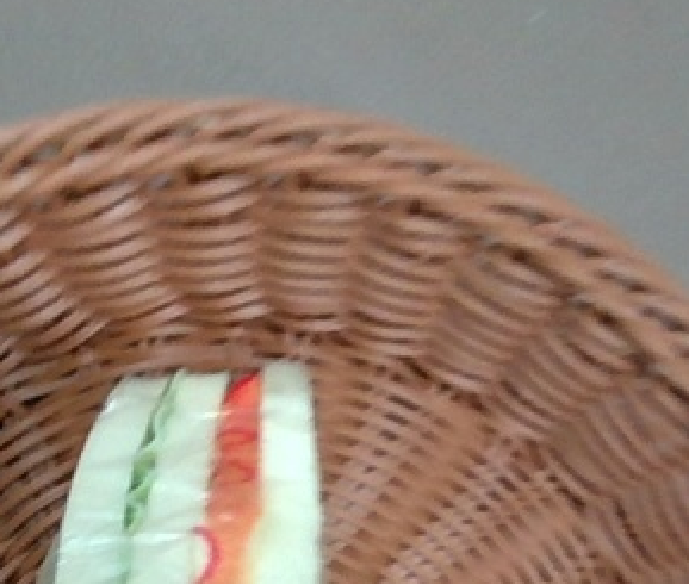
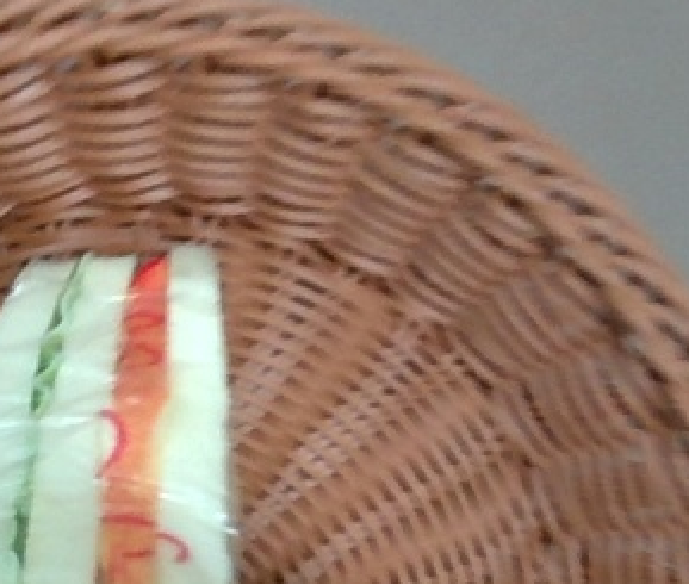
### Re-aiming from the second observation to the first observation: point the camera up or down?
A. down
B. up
B

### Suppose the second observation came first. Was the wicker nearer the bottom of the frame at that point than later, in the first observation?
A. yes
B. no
B

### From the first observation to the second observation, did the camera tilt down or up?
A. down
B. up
A

